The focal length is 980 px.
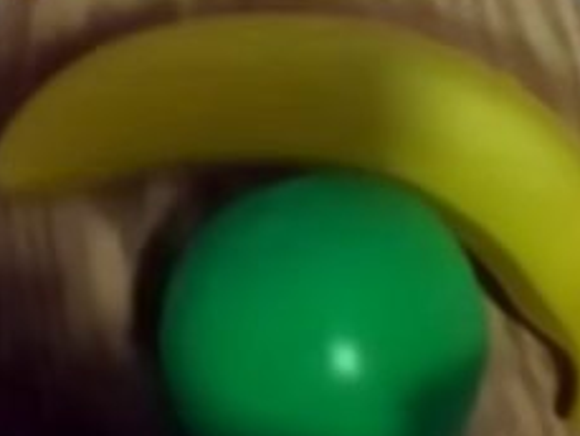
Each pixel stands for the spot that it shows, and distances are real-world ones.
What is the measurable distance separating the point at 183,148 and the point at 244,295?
40 millimetres

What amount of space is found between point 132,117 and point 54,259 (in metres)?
0.046

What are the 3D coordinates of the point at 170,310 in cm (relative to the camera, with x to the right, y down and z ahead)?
(-2.4, 1.8, 19.3)

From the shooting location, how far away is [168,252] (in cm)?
23.4

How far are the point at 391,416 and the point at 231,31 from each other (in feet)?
0.286

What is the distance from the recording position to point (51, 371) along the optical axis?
0.230 meters

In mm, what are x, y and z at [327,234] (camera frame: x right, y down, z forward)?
(7, 3, 185)

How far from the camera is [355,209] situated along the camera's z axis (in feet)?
0.616

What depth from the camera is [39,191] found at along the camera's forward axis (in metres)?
0.214

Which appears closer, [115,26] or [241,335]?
[241,335]

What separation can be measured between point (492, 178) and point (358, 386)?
0.187 feet

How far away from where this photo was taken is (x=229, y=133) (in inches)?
8.08

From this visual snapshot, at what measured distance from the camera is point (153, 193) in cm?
23.4

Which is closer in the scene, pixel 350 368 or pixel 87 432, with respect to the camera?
pixel 350 368

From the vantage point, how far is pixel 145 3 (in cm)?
23.2

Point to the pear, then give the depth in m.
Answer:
(322, 358), 0.181 m

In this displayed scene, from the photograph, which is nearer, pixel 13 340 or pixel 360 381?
pixel 360 381

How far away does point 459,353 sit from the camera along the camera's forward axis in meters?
0.191
